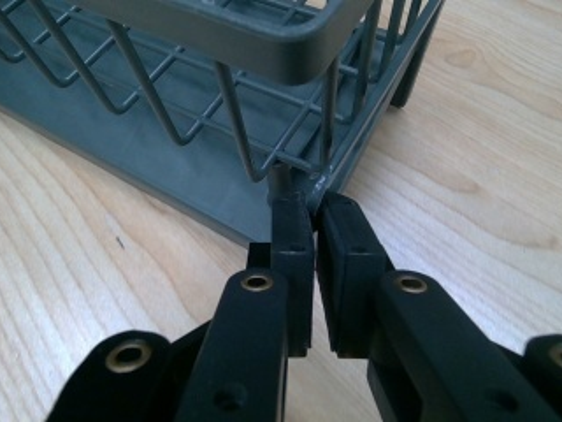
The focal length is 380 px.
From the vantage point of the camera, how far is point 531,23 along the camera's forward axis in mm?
192

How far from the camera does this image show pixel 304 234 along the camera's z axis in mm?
84

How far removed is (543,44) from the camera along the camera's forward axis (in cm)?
18.6

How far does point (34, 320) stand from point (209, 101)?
0.360 feet

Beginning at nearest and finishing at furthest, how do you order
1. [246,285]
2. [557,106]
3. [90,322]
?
1. [246,285]
2. [90,322]
3. [557,106]

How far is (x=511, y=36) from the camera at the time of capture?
19.0 centimetres

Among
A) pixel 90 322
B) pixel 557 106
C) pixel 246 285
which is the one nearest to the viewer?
pixel 246 285

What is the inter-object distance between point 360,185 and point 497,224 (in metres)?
0.05

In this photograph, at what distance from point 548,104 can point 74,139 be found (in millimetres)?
209

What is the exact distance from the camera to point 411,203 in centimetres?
15.4

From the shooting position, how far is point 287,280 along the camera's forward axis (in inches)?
3.04

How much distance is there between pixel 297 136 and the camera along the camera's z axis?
140mm

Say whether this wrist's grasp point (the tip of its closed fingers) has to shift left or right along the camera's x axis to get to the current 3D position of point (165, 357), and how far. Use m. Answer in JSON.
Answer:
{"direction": "left", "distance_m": 0.026}

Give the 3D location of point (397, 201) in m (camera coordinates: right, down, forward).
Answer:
(0.047, -0.004, 0.154)

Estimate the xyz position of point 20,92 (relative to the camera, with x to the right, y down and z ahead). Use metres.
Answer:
(-0.121, -0.055, 0.175)

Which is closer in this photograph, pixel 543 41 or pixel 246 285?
pixel 246 285

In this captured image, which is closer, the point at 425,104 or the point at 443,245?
the point at 443,245

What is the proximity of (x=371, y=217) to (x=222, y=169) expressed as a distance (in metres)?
0.06

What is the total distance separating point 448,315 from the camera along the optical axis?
6.3 cm

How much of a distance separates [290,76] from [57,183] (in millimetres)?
148

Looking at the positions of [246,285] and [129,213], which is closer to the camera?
[246,285]

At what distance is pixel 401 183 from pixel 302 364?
81 millimetres

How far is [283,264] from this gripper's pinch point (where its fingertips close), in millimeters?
36

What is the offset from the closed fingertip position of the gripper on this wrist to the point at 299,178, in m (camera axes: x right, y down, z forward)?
(-0.003, -0.017, 0.012)

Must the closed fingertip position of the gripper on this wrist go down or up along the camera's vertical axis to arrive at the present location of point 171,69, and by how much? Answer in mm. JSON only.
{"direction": "up", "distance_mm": 70}

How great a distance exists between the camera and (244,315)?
0.206ft

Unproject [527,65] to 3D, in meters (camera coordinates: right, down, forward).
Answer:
(0.118, -0.069, 0.181)
